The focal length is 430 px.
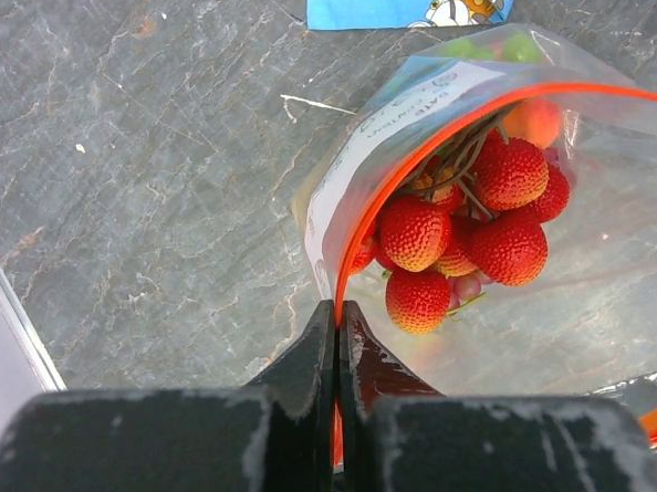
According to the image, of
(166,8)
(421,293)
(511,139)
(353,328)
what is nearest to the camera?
(353,328)

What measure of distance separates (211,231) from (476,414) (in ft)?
1.26

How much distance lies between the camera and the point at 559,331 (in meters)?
0.35

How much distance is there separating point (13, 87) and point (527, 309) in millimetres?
504

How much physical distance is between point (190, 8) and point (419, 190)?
281mm

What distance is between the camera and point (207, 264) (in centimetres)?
40.6

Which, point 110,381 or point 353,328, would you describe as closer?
point 353,328

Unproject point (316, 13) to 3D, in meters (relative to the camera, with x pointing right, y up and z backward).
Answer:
(-0.009, 0.184, -0.343)

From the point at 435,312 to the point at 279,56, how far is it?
24.6 centimetres

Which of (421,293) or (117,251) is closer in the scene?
(421,293)

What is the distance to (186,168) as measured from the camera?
0.39 m

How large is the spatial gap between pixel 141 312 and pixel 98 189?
0.12m

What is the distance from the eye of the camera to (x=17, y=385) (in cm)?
48.4

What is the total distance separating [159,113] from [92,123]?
0.07 metres

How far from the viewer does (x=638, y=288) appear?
33.3 centimetres

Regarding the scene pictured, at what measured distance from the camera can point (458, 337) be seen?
0.37 metres

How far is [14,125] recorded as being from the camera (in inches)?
16.50

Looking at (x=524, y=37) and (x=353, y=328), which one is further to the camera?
(x=524, y=37)

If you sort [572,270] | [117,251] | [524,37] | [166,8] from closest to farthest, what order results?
1. [524,37]
2. [572,270]
3. [166,8]
4. [117,251]

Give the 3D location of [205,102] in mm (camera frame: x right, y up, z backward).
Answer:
(-106, 124, -377)

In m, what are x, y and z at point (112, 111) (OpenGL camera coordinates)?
(-0.195, 0.122, -0.396)

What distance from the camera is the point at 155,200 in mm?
404

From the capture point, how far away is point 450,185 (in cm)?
21.2
